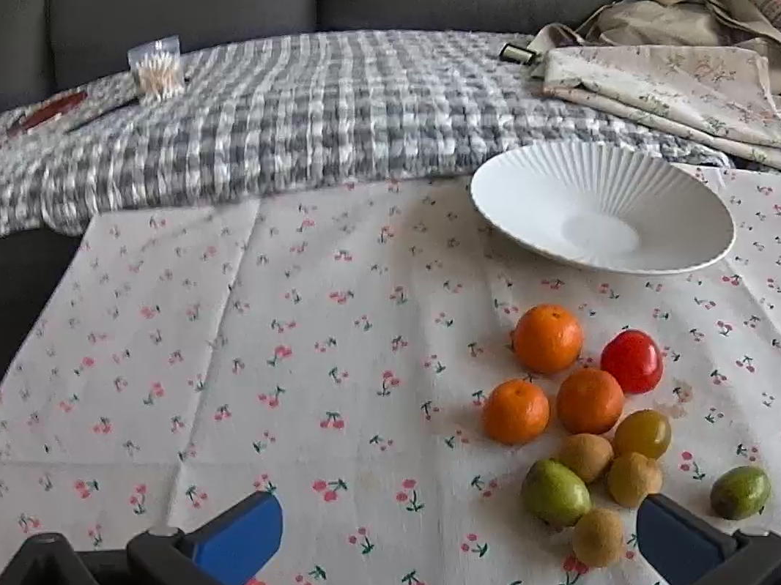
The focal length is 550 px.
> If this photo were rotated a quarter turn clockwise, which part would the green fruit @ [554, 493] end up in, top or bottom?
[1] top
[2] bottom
2
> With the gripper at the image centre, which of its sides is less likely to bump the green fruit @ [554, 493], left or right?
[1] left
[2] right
1
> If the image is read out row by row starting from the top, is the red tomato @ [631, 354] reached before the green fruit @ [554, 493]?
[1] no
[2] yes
2
